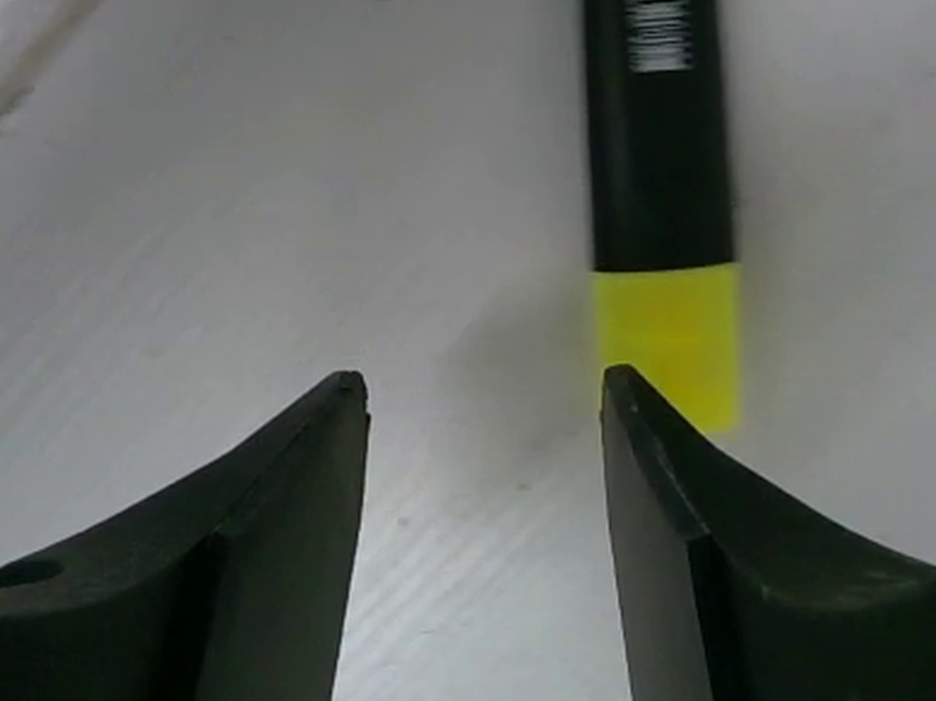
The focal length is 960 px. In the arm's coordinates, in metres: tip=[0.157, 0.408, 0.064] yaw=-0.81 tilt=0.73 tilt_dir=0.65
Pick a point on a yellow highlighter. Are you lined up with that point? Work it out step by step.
Yellow highlighter: at (660, 165)
Where the gripper would land if it went straight down: (471, 340)
Error right in the image ≈ 0.034 m
Error up in the image ≈ 0.034 m
Image right, in the arm's axes = (cos(yaw), sin(yaw)) = (cos(-0.81), sin(-0.81)) = (0.689, -0.724)
Image up, in the arm's axes = (-sin(yaw), cos(yaw)) = (0.724, 0.689)
Move = error right · image right + error up · image up = 0.034 · (0.689, -0.724) + 0.034 · (0.724, 0.689) = (0.048, -0.001) m
New position = tip + move = (0.157, 0.408) + (0.048, -0.001) = (0.205, 0.407) m
Length of the move = √(0.048² + (-0.001)²) = 0.048 m
Lined up (within 0.02 m)? 0.048 ≥ 0.02, so no
